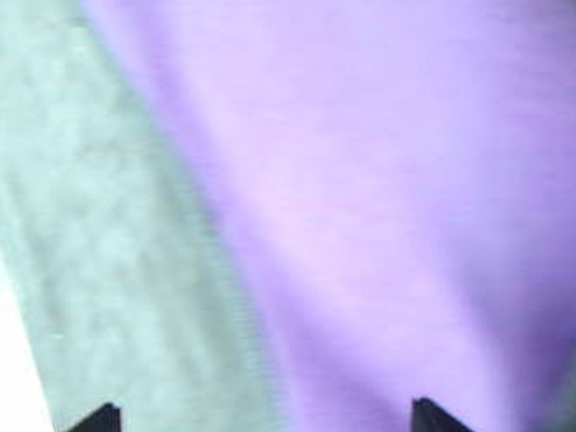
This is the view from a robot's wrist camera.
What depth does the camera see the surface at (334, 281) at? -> 179 mm
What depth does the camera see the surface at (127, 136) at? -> 301 mm
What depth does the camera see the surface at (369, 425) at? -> 158 mm
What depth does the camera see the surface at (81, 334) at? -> 344 mm
